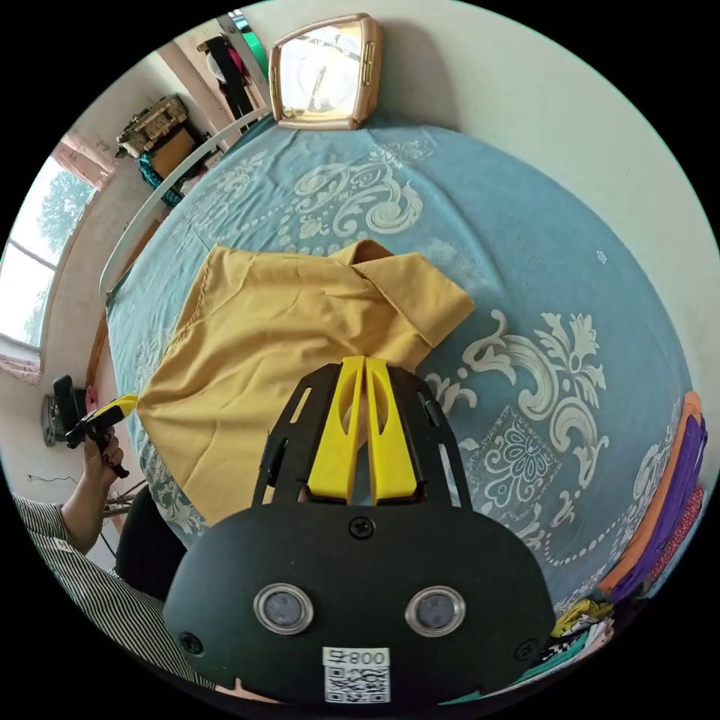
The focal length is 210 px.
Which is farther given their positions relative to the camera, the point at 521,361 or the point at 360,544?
the point at 521,361

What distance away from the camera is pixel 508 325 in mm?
170

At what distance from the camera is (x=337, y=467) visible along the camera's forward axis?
65 millimetres

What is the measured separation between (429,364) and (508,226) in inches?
8.01

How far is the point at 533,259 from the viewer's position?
0.563ft

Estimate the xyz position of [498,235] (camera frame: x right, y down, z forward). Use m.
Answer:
(0.156, -0.148, 0.183)

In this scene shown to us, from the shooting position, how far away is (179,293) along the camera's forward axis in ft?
0.88

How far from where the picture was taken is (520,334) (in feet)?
0.55

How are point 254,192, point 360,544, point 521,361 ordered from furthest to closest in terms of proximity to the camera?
point 254,192, point 521,361, point 360,544

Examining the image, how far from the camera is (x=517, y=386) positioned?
16.1 cm

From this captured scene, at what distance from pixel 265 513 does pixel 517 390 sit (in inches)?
8.07

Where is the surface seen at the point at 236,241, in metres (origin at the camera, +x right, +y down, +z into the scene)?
(-0.194, -0.189, 0.255)

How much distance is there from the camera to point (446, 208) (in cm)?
19.9

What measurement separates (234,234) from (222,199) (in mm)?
164

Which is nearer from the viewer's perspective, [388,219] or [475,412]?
[475,412]

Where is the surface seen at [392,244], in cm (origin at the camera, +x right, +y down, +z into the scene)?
(3.3, -13.1, 20.5)

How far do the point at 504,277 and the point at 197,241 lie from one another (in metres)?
0.50

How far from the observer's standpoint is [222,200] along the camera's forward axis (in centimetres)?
29.5

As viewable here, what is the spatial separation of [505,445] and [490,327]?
0.11 meters

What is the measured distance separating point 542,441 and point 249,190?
577 millimetres

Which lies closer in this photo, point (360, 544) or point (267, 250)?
point (360, 544)

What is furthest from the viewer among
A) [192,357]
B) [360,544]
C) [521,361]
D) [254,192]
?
[254,192]

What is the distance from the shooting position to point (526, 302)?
0.554ft
